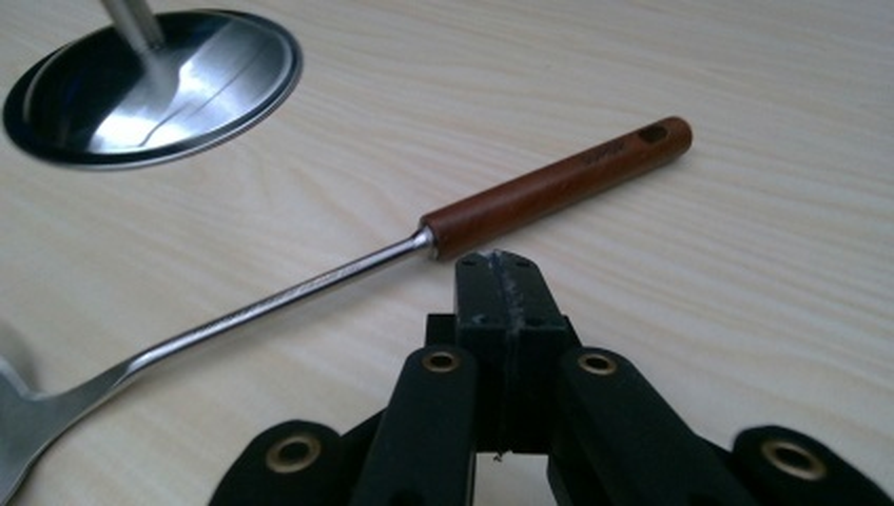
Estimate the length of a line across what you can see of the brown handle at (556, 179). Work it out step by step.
True size ~ 1.7 cm
Edge pixels: (550, 164), (567, 205)
Size in the image = sqrt((567 - 550)**2 + (205 - 164)**2) = 44 px
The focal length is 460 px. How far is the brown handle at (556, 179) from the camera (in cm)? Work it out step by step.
Depth = focal length * true size / size in the image = 460 * 1.7 / 44 = 17.8 cm
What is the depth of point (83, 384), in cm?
14.2
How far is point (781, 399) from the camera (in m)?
0.137
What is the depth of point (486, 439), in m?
0.076
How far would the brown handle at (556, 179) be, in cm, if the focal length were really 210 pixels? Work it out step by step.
Depth = focal length * true size / size in the image = 210 * 1.7 / 44 = 8.1 cm
